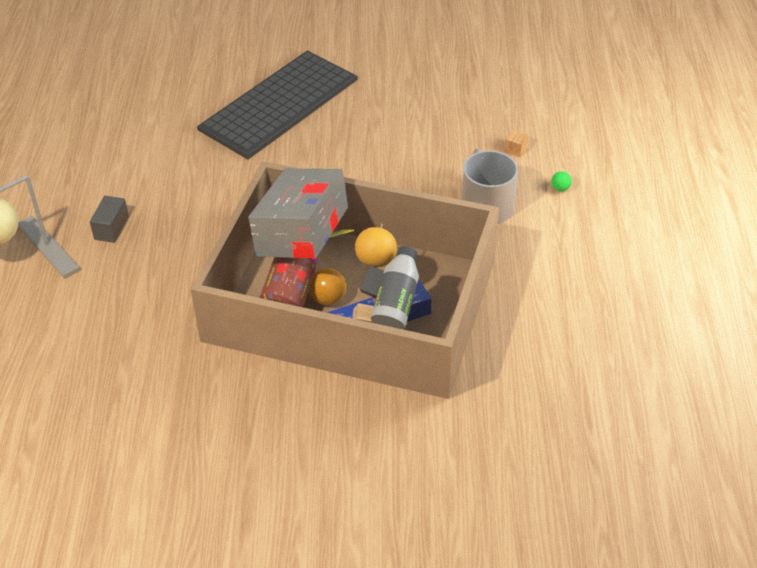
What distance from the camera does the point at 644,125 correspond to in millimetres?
2238

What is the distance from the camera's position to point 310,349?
1.824 m

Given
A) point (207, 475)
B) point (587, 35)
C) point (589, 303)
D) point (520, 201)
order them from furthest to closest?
point (587, 35) > point (520, 201) > point (589, 303) > point (207, 475)

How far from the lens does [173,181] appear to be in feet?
7.050

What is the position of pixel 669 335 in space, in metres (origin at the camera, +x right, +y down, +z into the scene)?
(0.453, 0.080, 1.889)

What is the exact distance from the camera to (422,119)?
7.403 feet

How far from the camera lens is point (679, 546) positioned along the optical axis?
163.5 centimetres

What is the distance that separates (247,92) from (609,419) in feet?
3.148

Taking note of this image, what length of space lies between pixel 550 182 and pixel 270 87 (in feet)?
1.867

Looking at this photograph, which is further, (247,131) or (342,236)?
(247,131)

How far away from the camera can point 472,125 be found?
2.244 m

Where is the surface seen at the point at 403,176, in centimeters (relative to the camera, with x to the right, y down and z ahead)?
(4.4, -19.0, 215.0)

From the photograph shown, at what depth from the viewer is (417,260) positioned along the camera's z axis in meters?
2.003

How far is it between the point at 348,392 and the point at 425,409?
11.9 centimetres

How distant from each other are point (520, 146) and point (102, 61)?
2.786ft

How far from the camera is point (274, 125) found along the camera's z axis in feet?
7.293

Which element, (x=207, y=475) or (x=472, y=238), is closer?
(x=207, y=475)
